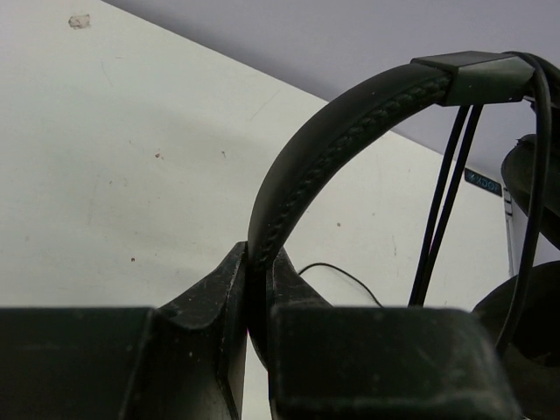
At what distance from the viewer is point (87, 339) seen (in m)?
0.032

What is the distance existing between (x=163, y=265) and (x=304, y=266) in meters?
0.196

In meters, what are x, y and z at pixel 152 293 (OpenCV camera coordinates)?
(-0.144, 0.096, 0.409)

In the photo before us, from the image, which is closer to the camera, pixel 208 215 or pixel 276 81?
pixel 208 215

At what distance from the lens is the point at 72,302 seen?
375 mm

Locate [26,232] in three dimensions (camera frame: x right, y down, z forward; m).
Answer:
(-0.274, 0.021, 0.377)

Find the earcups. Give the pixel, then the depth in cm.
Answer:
(529, 175), 12.9 cm

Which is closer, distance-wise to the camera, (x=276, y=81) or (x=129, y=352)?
(x=129, y=352)

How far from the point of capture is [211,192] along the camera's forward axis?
47.3cm

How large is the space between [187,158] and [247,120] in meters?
0.116

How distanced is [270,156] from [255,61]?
16.6 cm

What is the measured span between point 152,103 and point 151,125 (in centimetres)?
3.4

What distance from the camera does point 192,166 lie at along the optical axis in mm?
473

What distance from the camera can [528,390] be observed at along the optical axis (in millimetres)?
140

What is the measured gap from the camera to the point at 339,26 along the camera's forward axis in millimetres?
475

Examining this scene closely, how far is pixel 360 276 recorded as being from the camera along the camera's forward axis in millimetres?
526

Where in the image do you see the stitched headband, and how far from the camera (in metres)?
(332, 131), 0.099 metres

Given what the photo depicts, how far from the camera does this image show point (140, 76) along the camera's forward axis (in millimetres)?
481
